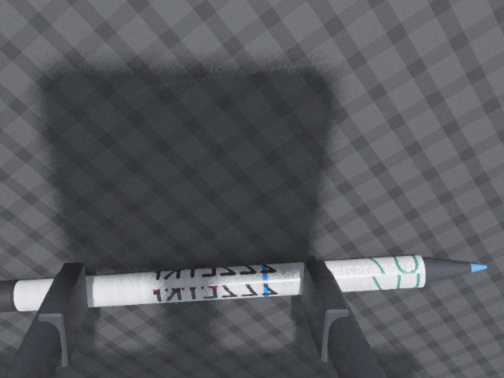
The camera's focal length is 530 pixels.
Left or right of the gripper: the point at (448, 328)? Easy: right.
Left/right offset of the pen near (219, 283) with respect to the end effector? About 0.6 centimetres right.
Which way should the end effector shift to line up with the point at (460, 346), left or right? Easy: right.
